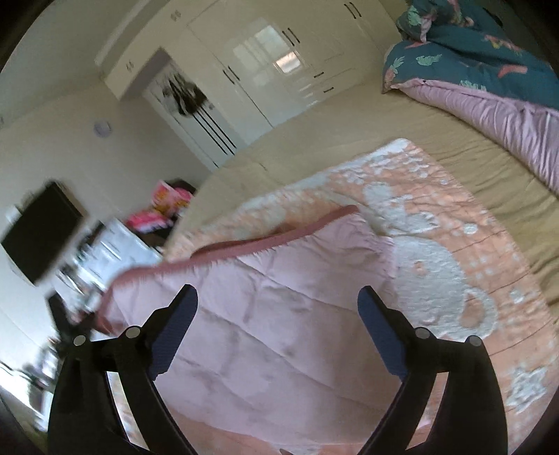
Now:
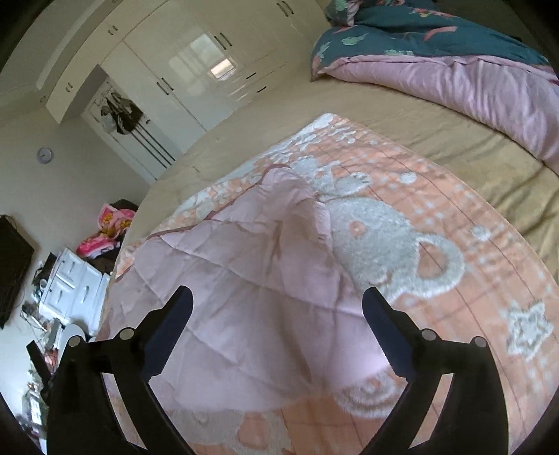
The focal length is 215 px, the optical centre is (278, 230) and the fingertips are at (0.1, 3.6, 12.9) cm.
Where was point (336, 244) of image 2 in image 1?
[399, 280]
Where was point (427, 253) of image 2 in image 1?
[471, 304]
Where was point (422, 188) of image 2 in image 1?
[480, 242]
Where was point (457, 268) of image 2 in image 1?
[490, 323]
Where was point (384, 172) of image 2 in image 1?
[451, 218]
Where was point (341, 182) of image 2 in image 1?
[412, 219]
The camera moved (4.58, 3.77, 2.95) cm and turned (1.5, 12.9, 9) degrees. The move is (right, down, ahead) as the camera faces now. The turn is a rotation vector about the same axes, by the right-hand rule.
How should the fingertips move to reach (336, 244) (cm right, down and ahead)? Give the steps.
Match in image 1: (399, 280)
Lens distortion: too large to triangulate
Depth by eye: about 26.8 cm
Right of the camera: about 7.5 cm
Down from the camera: about 1.9 cm
From the fingertips = (right, down, depth) - fingertips = (7.5, 1.9, 26.8) - (0.1, 3.6, 12.9) = (7.4, -1.7, 13.9) cm
Between the fingers? no
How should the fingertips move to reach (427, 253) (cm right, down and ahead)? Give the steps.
Match in image 1: (471, 304)
Lens distortion: too large to triangulate
Depth by eye: about 18.8 cm
Right of the camera: about 16.0 cm
Down from the camera: about 2.5 cm
From the fingertips = (right, down, depth) - fingertips = (16.0, 2.5, 18.8) - (0.1, 3.6, 12.9) = (15.9, -1.1, 5.9) cm
Between the fingers? no
